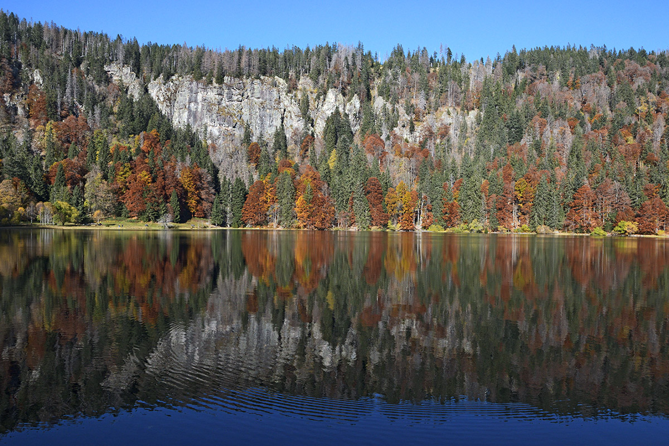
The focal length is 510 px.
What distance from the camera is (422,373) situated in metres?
15.3

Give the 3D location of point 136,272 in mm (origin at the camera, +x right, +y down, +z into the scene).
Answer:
(-13647, 3407, 35500)

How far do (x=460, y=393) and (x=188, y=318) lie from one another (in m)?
12.4

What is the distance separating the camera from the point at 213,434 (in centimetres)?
1155

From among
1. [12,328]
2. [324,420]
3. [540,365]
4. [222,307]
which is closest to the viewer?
[324,420]

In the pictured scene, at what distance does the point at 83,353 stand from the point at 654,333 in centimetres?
2133

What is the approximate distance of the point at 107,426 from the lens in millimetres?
11922

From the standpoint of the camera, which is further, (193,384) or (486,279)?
(486,279)

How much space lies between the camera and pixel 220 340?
18.7m

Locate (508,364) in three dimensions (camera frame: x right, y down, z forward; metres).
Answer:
(5.53, 4.50, 16.31)

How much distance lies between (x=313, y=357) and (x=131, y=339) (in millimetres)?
6804

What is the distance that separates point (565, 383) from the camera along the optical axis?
48.4 ft

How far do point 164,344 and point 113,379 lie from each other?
3449mm

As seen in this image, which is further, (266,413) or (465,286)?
(465,286)

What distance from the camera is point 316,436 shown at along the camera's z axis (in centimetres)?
1149

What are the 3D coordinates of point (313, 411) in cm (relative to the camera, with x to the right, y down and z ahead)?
(-53, 468, 1276)

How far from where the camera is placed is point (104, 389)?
13.9m

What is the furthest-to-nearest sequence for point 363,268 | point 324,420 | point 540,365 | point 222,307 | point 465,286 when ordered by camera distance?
1. point 363,268
2. point 465,286
3. point 222,307
4. point 540,365
5. point 324,420

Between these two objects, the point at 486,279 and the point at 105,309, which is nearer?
the point at 105,309

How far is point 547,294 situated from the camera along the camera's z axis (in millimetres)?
28922

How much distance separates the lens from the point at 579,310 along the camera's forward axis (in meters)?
24.7

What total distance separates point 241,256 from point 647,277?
33601 millimetres

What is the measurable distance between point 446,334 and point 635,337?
7.32 metres
